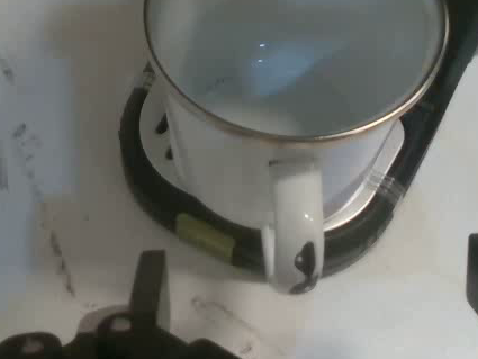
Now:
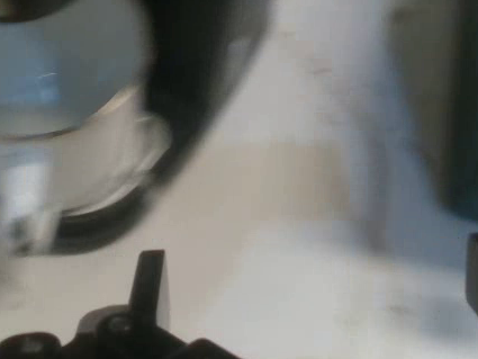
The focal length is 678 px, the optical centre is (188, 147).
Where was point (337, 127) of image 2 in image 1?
out of view
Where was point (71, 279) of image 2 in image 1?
[303, 312]
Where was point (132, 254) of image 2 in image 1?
[373, 277]
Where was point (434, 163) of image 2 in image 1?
out of view
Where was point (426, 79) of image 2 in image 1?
out of view
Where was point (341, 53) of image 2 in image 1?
out of view
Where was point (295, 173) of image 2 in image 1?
out of view
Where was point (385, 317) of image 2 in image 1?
out of view
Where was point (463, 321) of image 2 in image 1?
out of view
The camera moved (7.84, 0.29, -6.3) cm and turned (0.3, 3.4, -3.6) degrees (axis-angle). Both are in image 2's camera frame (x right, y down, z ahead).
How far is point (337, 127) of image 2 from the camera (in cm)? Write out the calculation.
Match in image 1: out of view, so can't triangulate
Depth by eye ≈ 36.8 cm
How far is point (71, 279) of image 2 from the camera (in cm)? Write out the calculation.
Match in image 1: (303, 312)
Lens distortion: small
Without the rotation = (303, 312) rotated by (-0.3, -3.4, 3.6) degrees = (252, 320)
Parallax in x = 252 − 71 = 181 px
Pixels from centre = 252 − 188 = 64 px
Depth = (focal length × move right − pixels from centre × move ahead) ÷ parallax = (678 × 7.84 − 64 × (-6.3)) ÷ 181 = (5315.52 − (-403.2)) ÷ 181 = 5718.72 ÷ 181 = 31.6 cm
